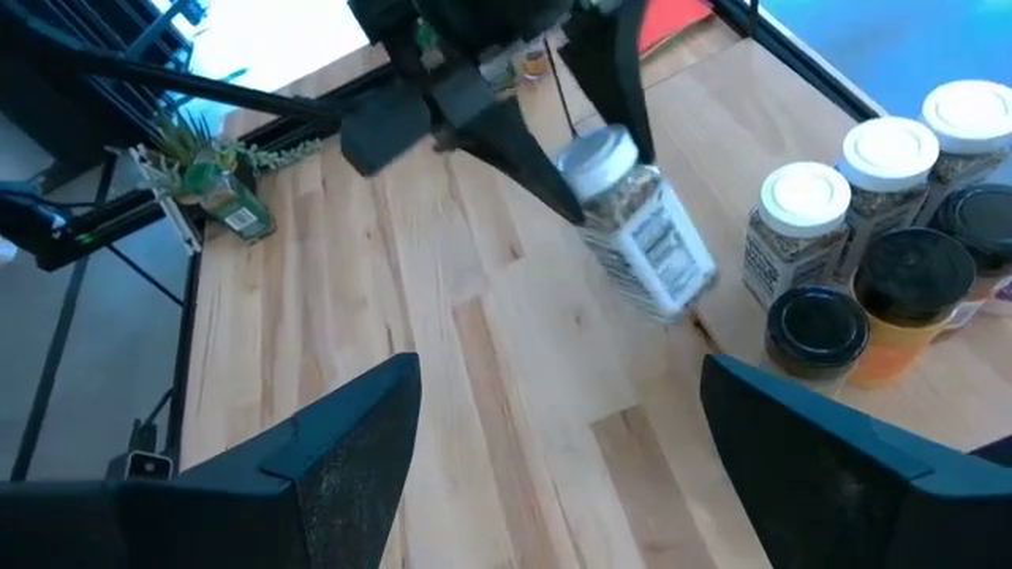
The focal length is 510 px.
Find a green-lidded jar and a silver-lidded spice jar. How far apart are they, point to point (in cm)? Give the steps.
Green-lidded jar: at (230, 203), depth ≈ 60.4 cm
Silver-lidded spice jar: at (638, 231), depth ≈ 25.2 cm
Offset across the image ≈ 40.6 cm
Depth offset = 60.4 - 25.2 = 35.2 cm
Straight-line distance = √(offset across the image² + depth offset²) = √(40.6² + 35.2²) = 53.7 cm
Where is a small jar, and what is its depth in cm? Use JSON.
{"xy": [796, 236], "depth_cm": 28.3}
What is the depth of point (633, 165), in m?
0.25
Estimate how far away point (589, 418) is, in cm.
41.1
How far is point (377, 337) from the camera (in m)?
0.52
